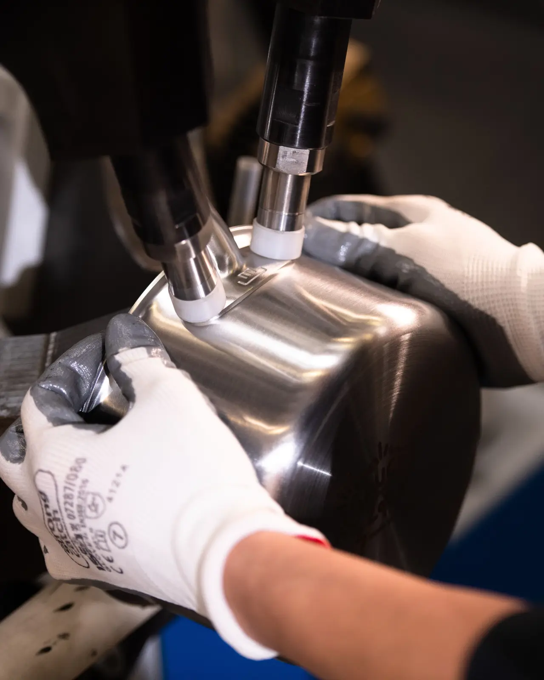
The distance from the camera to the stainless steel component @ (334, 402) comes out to 43.5 cm.
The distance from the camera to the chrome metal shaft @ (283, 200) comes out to 47.2 cm.
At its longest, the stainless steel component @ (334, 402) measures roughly 18.5 cm.
